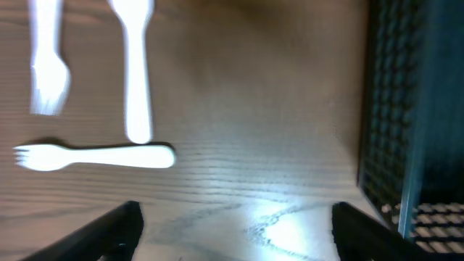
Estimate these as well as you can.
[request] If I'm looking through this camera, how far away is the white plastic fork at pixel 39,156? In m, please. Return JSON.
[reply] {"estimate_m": 0.235}
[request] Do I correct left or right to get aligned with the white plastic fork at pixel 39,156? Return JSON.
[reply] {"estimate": "left"}
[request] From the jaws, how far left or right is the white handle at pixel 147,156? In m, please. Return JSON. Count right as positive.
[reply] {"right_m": -0.084}
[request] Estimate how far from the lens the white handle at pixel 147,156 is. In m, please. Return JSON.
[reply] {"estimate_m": 0.232}
